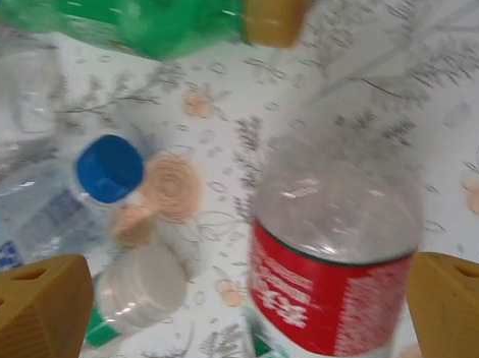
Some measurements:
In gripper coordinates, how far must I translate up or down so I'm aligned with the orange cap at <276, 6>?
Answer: Move the gripper 4.8cm up.
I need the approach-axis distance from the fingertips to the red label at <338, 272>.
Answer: 2.2cm.
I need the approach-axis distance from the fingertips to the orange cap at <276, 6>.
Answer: 7.9cm.
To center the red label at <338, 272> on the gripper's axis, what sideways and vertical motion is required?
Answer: Shift 2.8cm right and 2.3cm down.
